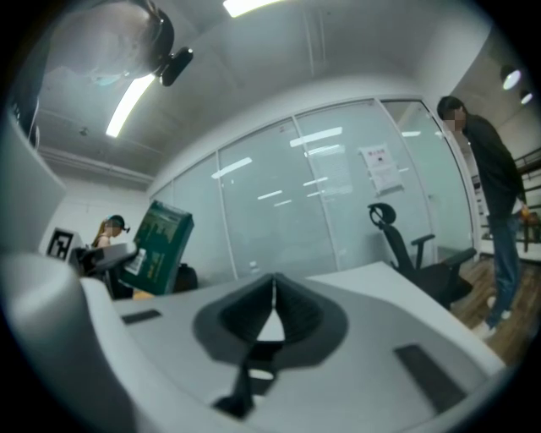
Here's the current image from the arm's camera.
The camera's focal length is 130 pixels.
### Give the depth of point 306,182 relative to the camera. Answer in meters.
1.181 m.

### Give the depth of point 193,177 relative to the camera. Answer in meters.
1.697 m.

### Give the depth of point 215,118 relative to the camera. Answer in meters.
1.704 m.

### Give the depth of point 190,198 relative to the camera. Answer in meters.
1.678 m.

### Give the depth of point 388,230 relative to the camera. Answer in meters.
0.614 m.

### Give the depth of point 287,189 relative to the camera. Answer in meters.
1.232 m.

